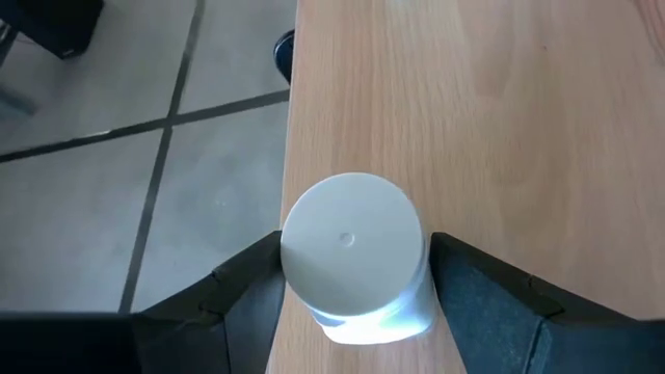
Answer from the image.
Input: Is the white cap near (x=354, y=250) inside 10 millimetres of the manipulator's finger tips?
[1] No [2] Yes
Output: 1
